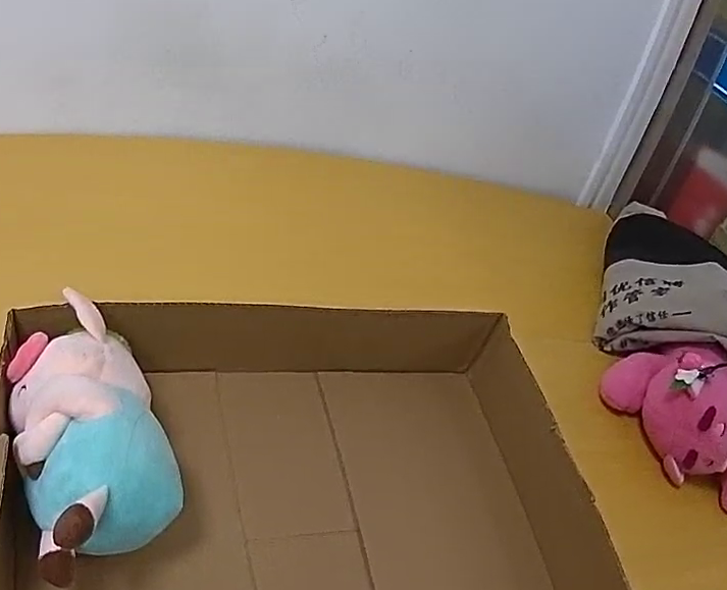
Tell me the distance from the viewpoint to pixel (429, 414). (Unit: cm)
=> Around 58.9cm.
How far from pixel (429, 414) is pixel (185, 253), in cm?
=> I get 32.2cm.
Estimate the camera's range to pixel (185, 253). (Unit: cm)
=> That's 68.4cm.
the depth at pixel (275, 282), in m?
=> About 0.689m.
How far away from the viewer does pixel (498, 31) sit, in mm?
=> About 923mm from the camera.
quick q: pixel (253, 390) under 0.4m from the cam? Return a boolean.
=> false
